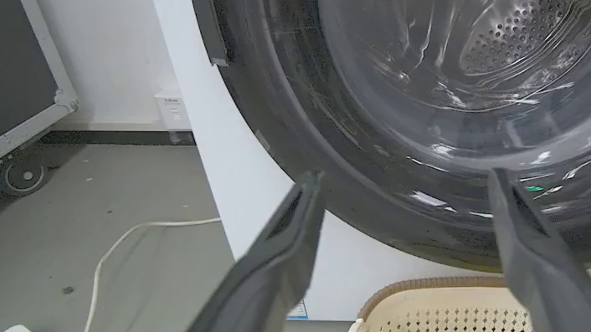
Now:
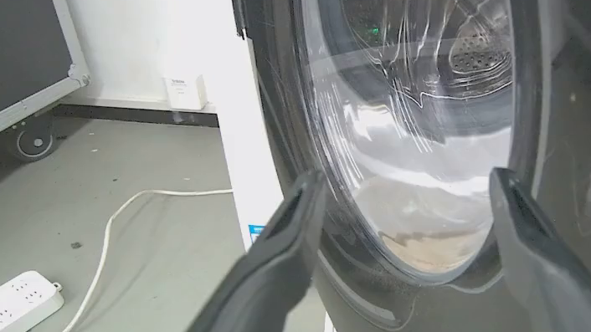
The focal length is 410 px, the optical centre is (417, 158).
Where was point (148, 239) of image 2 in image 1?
[144, 279]
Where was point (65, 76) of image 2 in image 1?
[51, 103]
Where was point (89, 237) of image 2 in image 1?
[82, 279]
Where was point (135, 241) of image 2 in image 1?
[130, 282]
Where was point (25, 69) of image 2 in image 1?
[5, 100]
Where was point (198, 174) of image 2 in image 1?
[197, 200]
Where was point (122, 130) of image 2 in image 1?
[117, 155]
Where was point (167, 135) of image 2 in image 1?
[164, 157]
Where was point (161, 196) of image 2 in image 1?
[157, 227]
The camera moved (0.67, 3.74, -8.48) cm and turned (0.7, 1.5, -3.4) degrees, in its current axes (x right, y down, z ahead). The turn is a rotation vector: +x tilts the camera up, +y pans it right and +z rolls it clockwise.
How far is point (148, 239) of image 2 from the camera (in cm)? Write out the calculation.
Same point in image 1: (144, 279)
Lens distortion: small
With the camera's turn undone = (144, 279) rotated by (-0.7, -1.5, 3.4) degrees = (120, 270)
Shift in y = 270 - 239 = 31 px
Pixels from centre = 270 - 158 = 112 px
Depth = (focal length · move down - pixels from centre · move ahead) / shift = (410 · 3.74 - 112 · (-8.48)) / 31 = (1533.4 - (-949.76)) / 31 = 2483.16 / 31 = 80.1 cm
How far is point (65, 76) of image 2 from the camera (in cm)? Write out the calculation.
Same point in image 1: (51, 103)
Lens distortion: too large to triangulate
Depth by eye ≈ 100.8 cm
